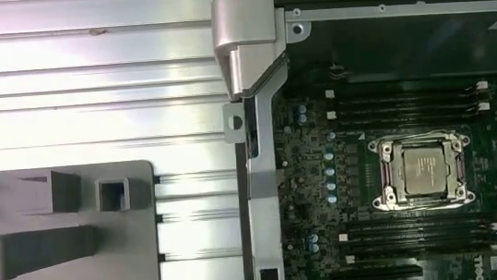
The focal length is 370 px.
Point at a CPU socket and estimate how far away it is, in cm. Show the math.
Location: (421, 165)
Opposite edges: (381, 174), (464, 168)
Apparent size = sqrt((464 - 381)^2 + (174 - 168)^2) = 83 px
Actual size: about 8.2 cm
Depth = focal length * actual size / apparent size = 370 * 8.2 / 83 = 36.6 cm
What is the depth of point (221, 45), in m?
0.21
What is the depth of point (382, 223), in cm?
35.5
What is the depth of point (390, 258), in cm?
35.5
